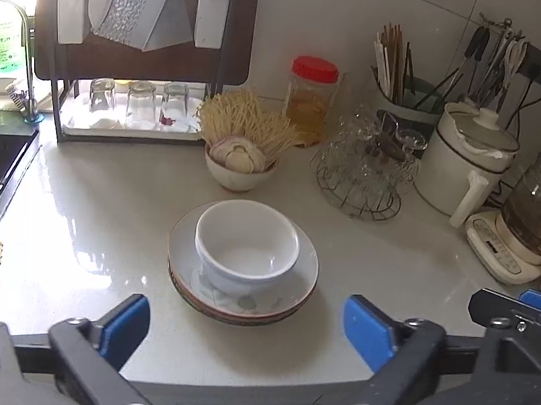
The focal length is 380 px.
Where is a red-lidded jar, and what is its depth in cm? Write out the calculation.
Location: (312, 84)
Endpoints: (287, 97), (330, 105)
Size in pixels = sqrt((330 - 287)^2 + (105 - 97)^2) = 44 px
Real size: about 8.8 cm
Distance from the camera = focal length * real size / size in pixels = 380 * 8.8 / 44 = 76.0 cm
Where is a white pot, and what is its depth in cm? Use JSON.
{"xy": [459, 171], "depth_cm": 64.0}
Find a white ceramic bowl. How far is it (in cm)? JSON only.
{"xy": [247, 245], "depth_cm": 49.3}
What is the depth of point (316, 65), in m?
0.70
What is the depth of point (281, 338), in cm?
44.3
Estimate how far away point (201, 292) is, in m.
0.43
